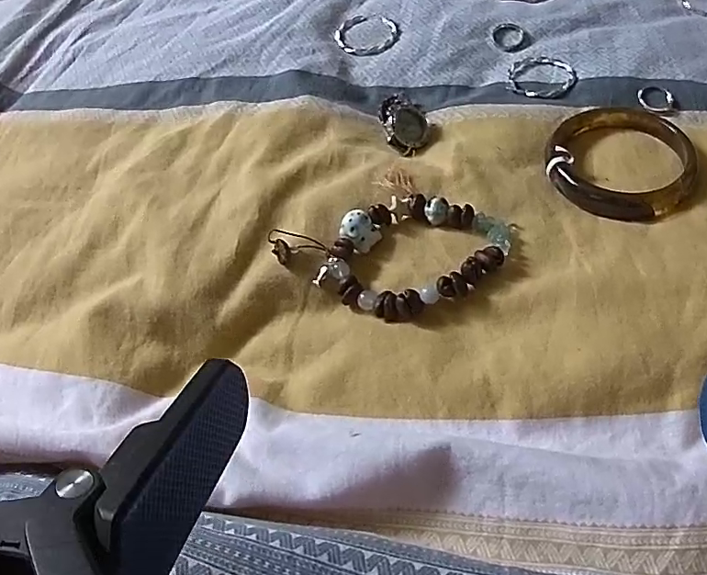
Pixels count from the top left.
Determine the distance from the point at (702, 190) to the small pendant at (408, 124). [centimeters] The Euclidean distance from the point at (702, 190) to the small pendant at (408, 124) measures 15 cm.
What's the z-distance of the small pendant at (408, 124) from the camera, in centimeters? The small pendant at (408, 124) has a depth from the camera of 28 cm.
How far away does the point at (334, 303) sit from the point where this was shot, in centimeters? The depth of the point at (334, 303) is 23 cm.
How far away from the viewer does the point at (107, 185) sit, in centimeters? From the lens, the point at (107, 185) is about 30 cm away.
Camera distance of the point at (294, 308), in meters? The point at (294, 308) has a depth from the camera of 0.24 m.
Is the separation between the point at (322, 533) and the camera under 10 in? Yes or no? Yes.
